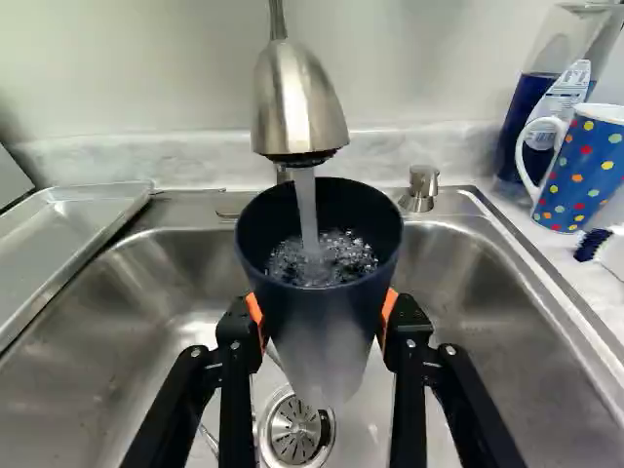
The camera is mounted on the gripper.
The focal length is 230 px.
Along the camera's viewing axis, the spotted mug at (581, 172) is 259 millimetres out.
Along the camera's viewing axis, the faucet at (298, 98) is 105 millimetres out.
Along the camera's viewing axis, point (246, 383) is 104 millimetres out.
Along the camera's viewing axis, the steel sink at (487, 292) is 306 millimetres out.
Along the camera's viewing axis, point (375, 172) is 426 millimetres out.
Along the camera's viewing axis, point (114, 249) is 331 millimetres out.
